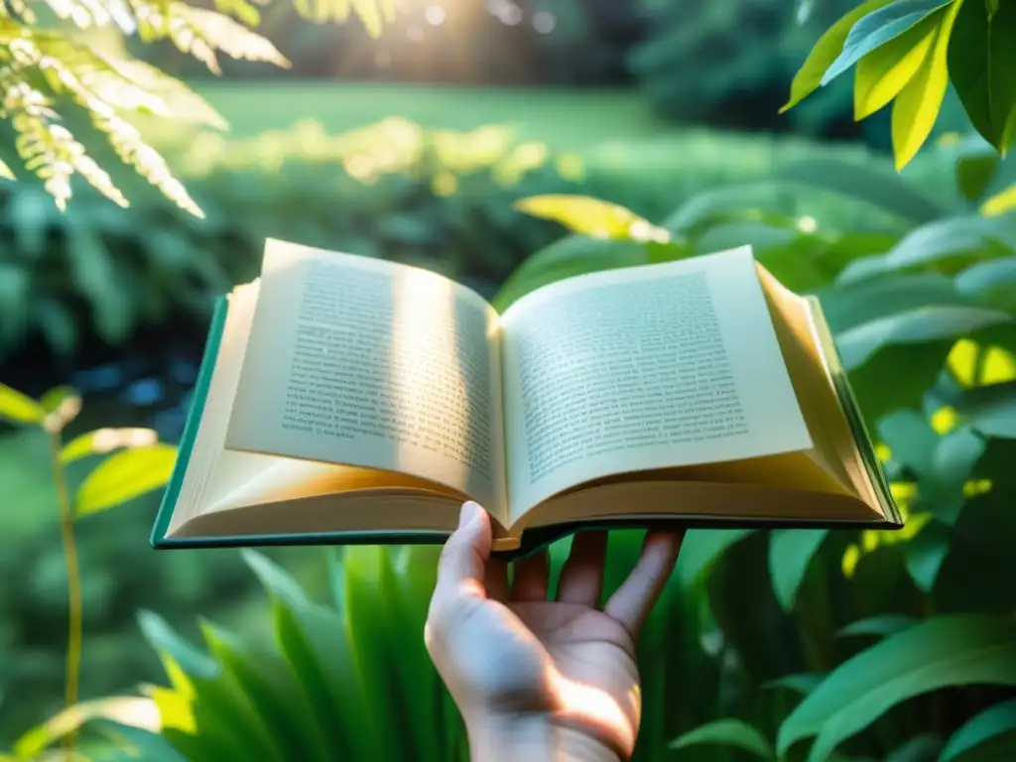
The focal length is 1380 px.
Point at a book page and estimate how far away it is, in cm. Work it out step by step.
Position in the image: (641, 376)
Endpoints: (507, 410), (778, 345)
Span in the image = √((778 - 507)² + (410 - 345)²) = 279 px
True span ≈ 11.6 cm
Depth = focal length × true span / span in the image = 1380 × 11.6 / 279 = 57.4 cm
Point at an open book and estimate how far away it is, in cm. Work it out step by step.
Position in the image: (513, 408)
Endpoints: (193, 413), (853, 403)
Span in the image = √((853 - 193)² + (413 - 403)²) = 660 px
True span ≈ 26.8 cm
Depth = focal length × true span / span in the image = 1380 × 26.8 / 660 = 56.0 cm
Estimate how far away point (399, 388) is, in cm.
56.4
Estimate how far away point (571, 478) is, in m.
0.539
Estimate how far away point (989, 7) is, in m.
0.492
